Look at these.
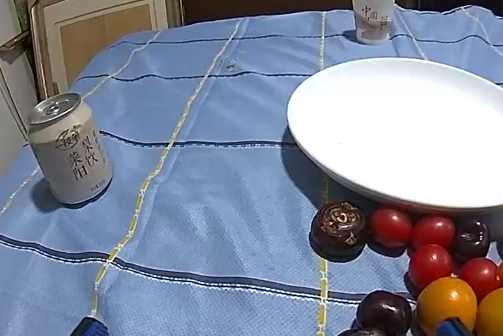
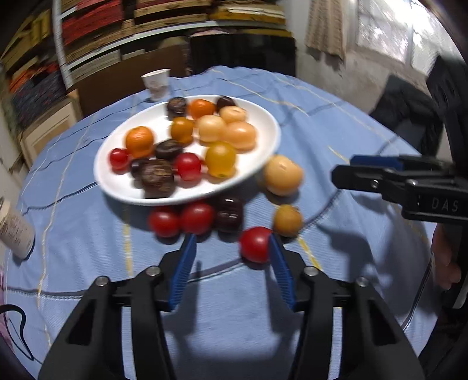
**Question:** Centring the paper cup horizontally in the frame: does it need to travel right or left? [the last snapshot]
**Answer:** Right

